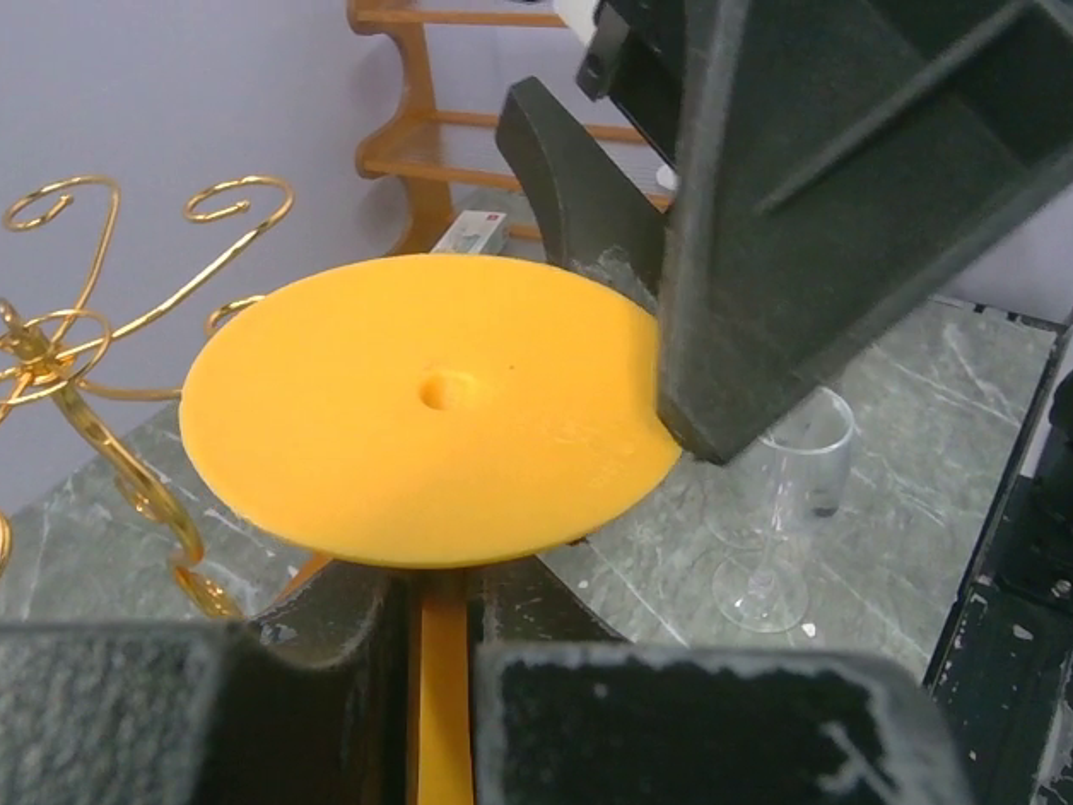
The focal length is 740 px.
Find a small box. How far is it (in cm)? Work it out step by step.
Position in the image: (477, 229)
Endpoints: (445, 232), (506, 232)
Apparent size = 506 − 445 = 61 px
Actual size ≈ 7.1 cm
Distance = focal length × actual size / apparent size = 740 × 7.1 / 61 = 86.1 cm
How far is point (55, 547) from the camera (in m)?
0.64
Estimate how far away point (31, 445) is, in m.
0.68
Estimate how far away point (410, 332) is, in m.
0.12
